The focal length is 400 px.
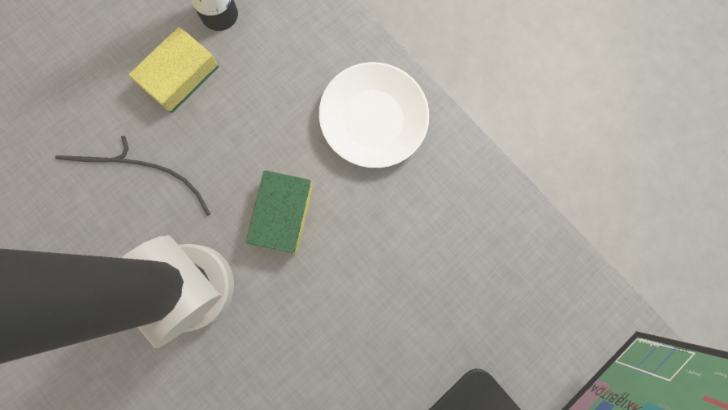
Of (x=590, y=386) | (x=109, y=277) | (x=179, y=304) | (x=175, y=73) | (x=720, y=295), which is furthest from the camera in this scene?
(x=720, y=295)

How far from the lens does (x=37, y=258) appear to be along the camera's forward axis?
0.824ft

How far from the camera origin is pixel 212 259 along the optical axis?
0.548 metres

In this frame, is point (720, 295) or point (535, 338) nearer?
point (535, 338)

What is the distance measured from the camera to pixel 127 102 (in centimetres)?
61.1

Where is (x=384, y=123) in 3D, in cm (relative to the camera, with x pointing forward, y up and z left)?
(62.3, 12.8, -3.3)

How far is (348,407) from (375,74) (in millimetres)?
495

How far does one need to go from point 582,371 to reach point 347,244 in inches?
15.53

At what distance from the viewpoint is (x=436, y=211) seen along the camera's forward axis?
0.610 metres

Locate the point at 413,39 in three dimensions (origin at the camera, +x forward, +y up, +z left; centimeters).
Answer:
(157.3, 65.6, -19.8)

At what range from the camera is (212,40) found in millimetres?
633

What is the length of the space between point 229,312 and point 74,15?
529 millimetres

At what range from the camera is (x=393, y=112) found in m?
0.626

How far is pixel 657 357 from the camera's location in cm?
45.2

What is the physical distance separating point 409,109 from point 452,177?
4.98 inches

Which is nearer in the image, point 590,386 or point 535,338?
point 590,386

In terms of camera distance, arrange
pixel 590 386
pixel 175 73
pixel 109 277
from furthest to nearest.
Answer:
pixel 175 73 → pixel 590 386 → pixel 109 277

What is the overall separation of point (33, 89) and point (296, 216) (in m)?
0.455

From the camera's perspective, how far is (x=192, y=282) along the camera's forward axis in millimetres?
462

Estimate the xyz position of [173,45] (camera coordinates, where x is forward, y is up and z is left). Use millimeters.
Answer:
(589, 237, 283)

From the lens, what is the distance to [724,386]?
1.197ft

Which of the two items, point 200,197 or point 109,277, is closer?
point 109,277

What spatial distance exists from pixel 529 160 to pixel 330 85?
1144mm
